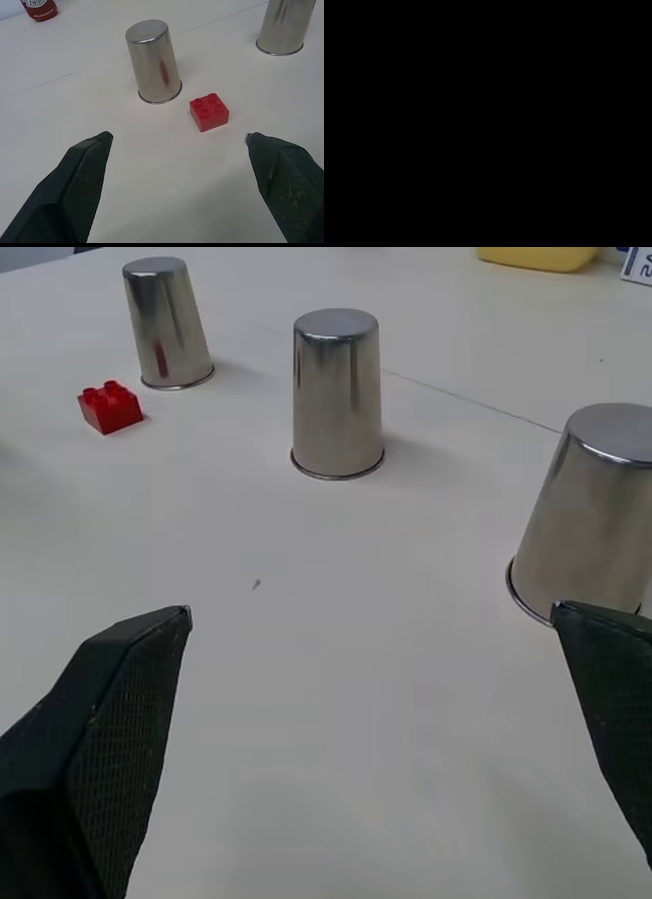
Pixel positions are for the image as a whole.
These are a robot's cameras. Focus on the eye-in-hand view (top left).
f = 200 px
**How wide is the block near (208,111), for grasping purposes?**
~3.5 cm.

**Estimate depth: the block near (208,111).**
~19.8 cm.

